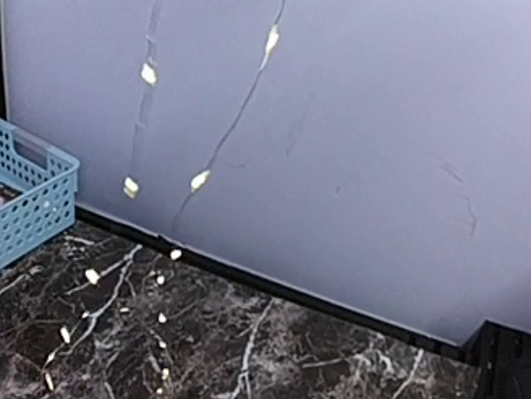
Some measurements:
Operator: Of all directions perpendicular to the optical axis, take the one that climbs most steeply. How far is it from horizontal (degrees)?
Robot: ~58 degrees
